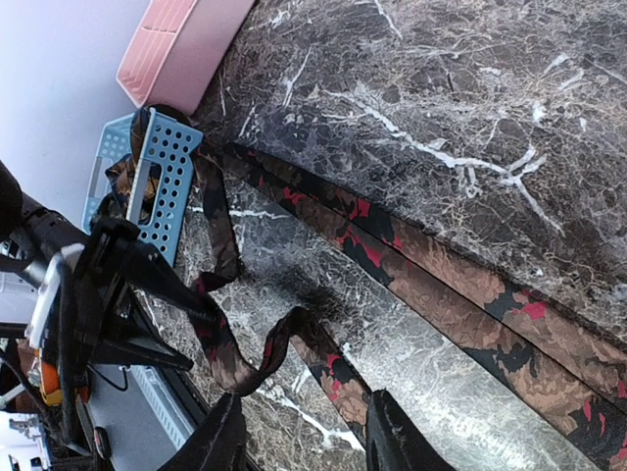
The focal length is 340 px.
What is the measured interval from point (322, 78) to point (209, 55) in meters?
0.212

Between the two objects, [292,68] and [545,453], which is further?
[292,68]

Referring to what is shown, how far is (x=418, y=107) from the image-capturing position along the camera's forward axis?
226 millimetres

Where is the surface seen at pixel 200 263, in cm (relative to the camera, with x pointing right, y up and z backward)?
(-12.5, -3.3, -38.9)

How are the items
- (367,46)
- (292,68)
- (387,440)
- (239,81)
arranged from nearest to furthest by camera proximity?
1. (387,440)
2. (367,46)
3. (292,68)
4. (239,81)

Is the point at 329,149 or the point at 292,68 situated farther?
the point at 292,68

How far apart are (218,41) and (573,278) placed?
0.473 meters

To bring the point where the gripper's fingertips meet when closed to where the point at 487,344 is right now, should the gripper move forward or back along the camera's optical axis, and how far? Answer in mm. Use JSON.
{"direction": "forward", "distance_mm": 78}

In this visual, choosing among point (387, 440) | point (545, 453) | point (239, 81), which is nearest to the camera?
point (387, 440)

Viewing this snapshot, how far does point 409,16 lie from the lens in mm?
236

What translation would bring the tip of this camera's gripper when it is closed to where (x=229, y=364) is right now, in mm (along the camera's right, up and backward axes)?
(-52, -37, -124)

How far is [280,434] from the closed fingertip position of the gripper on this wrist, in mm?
224

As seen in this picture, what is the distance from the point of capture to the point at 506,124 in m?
0.182

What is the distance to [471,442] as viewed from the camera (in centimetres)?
16.9

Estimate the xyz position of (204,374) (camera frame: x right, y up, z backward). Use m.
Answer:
(-0.118, -0.162, -0.361)

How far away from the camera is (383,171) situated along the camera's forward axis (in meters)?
0.241

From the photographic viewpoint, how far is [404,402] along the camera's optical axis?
0.206 metres

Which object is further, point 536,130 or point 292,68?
point 292,68

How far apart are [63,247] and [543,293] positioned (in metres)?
0.302

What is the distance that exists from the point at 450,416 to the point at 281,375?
0.499 ft

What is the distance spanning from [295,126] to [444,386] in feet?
0.835

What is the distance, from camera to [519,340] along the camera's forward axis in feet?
0.523

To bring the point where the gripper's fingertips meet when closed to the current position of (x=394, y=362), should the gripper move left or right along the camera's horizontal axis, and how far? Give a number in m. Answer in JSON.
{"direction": "right", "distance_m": 0.062}

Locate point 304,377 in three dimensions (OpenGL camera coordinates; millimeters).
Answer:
(0, -118, -265)

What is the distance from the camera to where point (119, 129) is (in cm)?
51.0

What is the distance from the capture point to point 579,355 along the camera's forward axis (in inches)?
5.39

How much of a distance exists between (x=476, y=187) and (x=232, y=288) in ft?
0.825
